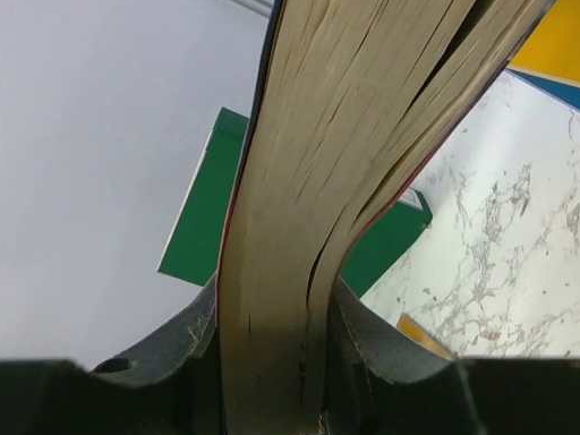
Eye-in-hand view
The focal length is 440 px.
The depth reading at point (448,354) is 48.5cm.
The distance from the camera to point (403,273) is 62.8cm.
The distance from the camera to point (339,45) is 7.3cm.
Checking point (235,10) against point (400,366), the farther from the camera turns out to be point (235,10).
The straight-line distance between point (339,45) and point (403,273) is 58.6cm.
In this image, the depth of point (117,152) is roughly 82.7cm.
